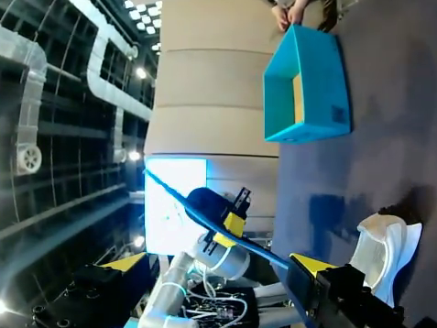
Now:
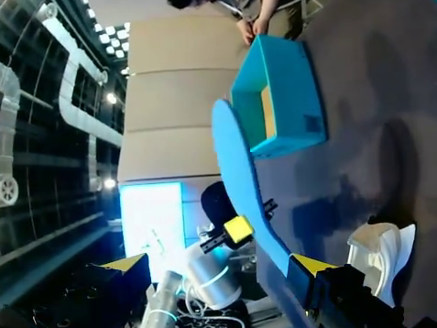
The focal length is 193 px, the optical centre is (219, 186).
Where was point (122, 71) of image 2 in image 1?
[153, 47]
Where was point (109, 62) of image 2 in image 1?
[139, 38]
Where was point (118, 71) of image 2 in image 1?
[149, 46]
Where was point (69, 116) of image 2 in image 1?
[97, 89]
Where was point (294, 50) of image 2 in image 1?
[326, 43]
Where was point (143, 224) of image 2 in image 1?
[165, 196]
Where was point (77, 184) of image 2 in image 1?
[101, 155]
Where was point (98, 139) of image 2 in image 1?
[125, 112]
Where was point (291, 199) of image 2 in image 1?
[311, 185]
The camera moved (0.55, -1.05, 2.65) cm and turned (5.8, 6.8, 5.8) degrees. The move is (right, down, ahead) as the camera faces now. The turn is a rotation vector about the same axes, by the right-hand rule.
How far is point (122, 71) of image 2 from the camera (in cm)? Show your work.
In image 1: (153, 47)
Lens distortion: too large to triangulate
Depth ≈ 482.8 cm
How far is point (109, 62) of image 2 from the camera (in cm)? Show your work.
In image 1: (139, 38)
Lens distortion: too large to triangulate
Depth ≈ 450.2 cm
